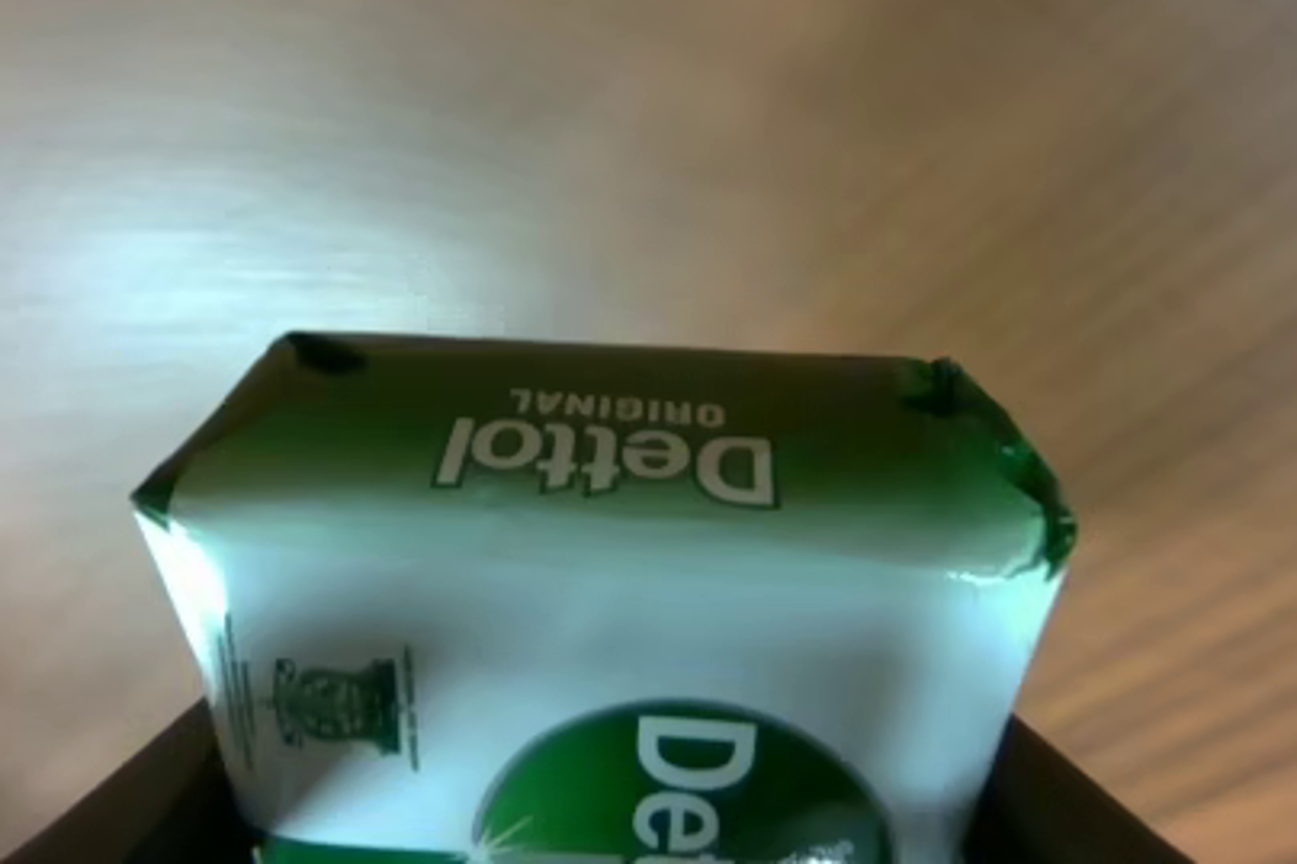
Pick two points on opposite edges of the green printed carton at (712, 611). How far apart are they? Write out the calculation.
True size ≈ 5.1 cm
Endpoints: (178, 611), (1044, 611)
Size in pixels = 1044 - 178 = 866 px
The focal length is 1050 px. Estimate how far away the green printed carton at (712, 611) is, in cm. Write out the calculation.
Depth = focal length · true size / size in pixels = 1050 · 5.1 / 866 = 6.2 cm
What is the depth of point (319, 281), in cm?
17.0
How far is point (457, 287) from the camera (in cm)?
16.4
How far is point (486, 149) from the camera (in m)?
0.153
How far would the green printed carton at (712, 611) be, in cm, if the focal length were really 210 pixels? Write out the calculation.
Depth = focal length · true size / size in pixels = 210 · 5.1 / 866 = 1.2 cm
